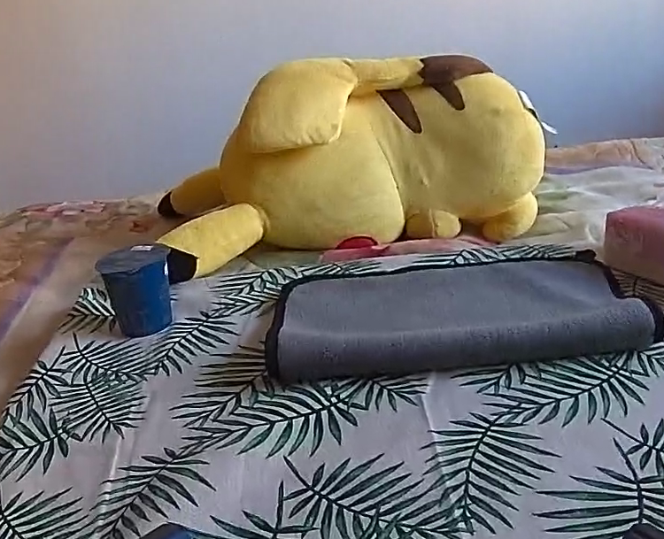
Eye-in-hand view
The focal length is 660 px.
proximity winner pixel (132, 64) vs pixel (478, 359) - Pixel (478, 359)
larger camera distance pixel (428, 41) or pixel (173, 358) - Pixel (428, 41)
camera-to-pixel (565, 221) distance - 78.7 cm
